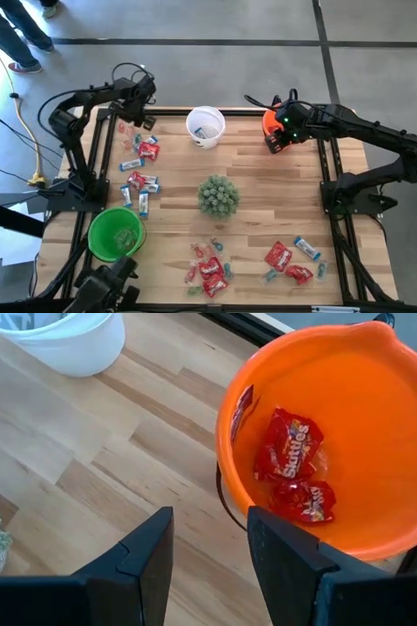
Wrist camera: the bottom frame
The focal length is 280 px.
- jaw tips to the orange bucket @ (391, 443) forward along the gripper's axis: 5 inches
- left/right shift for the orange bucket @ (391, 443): right 6 inches
